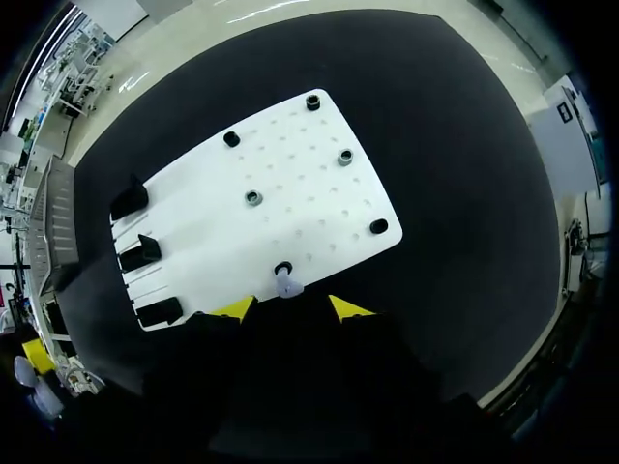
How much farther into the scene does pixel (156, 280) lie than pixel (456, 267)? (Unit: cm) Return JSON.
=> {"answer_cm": 2.4}
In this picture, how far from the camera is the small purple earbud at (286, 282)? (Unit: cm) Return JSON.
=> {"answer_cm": 13.2}
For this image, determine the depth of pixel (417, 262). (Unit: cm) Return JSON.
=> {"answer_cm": 15.3}
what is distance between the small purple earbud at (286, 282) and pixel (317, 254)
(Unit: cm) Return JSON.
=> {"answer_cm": 3.8}
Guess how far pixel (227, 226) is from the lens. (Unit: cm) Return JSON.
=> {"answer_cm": 16.6}
